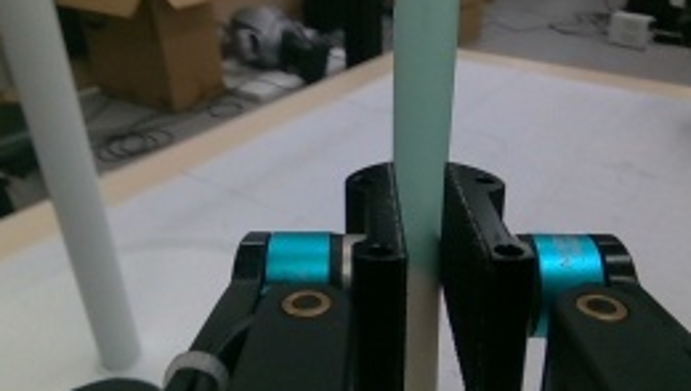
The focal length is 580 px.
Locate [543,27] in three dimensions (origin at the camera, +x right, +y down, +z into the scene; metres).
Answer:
(1.173, -0.992, 3.355)

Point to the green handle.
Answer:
[421,67]

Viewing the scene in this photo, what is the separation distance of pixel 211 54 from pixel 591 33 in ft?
7.007

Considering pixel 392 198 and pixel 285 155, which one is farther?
pixel 285 155

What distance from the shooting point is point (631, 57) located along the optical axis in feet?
9.262

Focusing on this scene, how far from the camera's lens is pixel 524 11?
146.76 inches

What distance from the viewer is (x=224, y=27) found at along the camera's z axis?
274.7 centimetres

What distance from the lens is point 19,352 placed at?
0.950ft

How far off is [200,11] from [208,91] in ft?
1.073

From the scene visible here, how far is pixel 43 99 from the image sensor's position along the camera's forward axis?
0.699 ft

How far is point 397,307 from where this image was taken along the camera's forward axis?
0.080 m

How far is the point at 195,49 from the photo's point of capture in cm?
233.1

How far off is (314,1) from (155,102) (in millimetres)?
1279

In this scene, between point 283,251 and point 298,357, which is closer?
point 298,357

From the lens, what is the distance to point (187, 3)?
2157 mm

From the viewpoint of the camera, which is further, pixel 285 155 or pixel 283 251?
pixel 285 155

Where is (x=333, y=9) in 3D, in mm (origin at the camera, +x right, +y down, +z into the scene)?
(-66, -1055, 3257)

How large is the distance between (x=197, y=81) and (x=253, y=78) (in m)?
0.324

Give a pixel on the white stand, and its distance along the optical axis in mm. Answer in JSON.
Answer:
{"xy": [46, 118], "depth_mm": 217}
